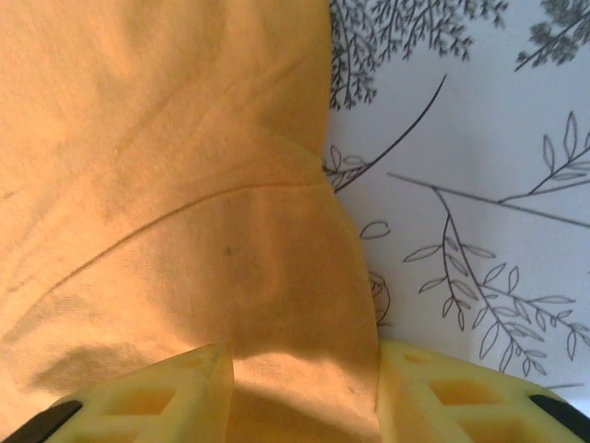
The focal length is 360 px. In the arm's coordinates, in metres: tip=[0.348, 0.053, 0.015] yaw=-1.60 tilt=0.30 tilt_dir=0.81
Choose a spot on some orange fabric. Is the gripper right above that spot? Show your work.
Orange fabric: pixel (277, 277)
Going straight down, the gripper lands at: (302, 358)
Error right in the picture ≈ -0.006 m
Error up in the picture ≈ 0.023 m
Picture right, in the arm's axes = (cos(yaw), sin(yaw)) = (cos(-1.60), sin(-1.60)) = (-0.029, -1.000)
Picture up, in the arm's axes = (-sin(yaw), cos(yaw)) = (1.000, -0.029)
Move = error right · picture right + error up · picture up = -0.006 · (-0.029, -1.000) + 0.023 · (1.000, -0.029) = (0.023, 0.005) m
Goal = tip + move = (0.348, 0.053) + (0.023, 0.005) = (0.371, 0.058) m
Distance to move = √(0.023² + 0.005²) = 0.024 m
Lined up (within 0.02 m)? 0.024 ≥ 0.02, so no
